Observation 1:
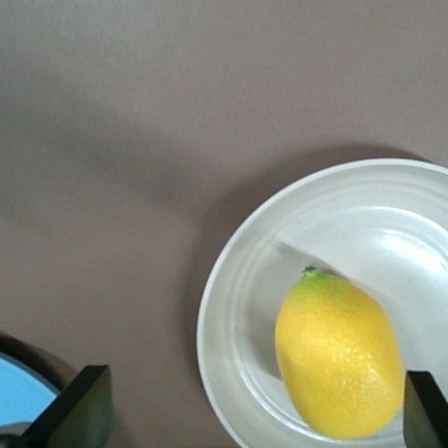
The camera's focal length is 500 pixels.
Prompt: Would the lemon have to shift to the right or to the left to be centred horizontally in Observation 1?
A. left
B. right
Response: A

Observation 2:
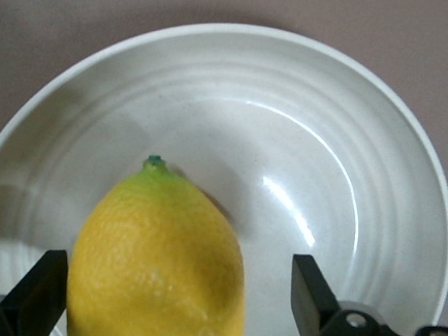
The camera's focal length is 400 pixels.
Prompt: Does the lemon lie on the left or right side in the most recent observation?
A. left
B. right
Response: A

